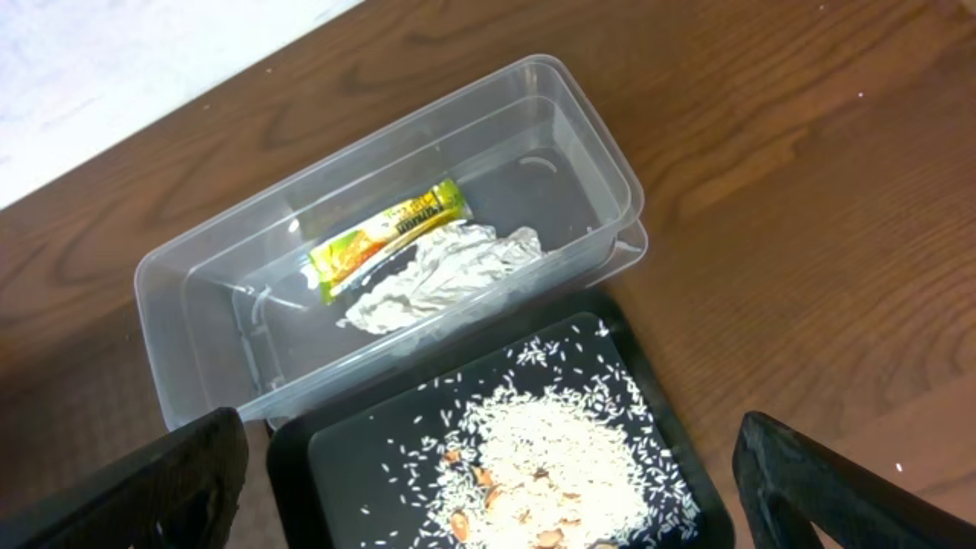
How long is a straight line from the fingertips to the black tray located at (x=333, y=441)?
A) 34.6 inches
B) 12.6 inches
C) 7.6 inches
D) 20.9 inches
B
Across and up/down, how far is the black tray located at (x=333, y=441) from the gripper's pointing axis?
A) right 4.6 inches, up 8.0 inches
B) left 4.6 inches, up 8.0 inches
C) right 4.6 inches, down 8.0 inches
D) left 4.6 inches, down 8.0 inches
D
